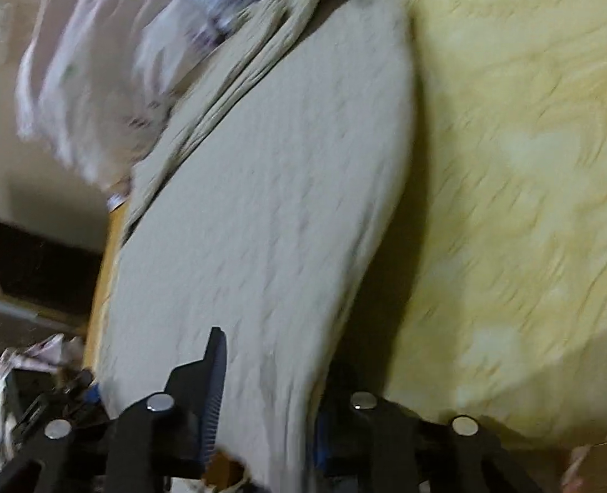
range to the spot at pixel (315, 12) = 8.6 in
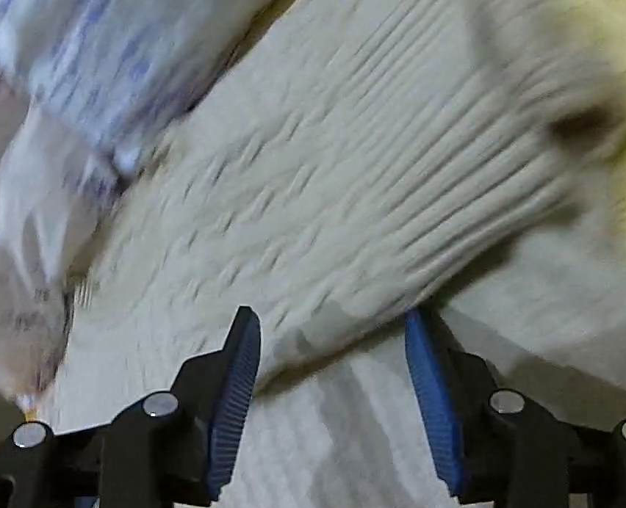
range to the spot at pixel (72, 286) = 15.0 in
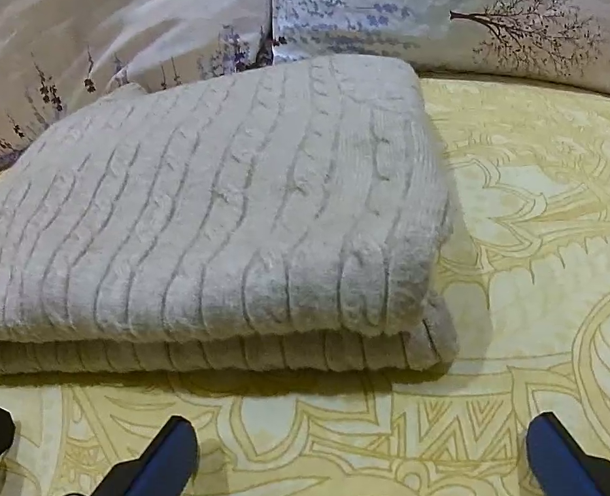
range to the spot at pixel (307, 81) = 7.7 in
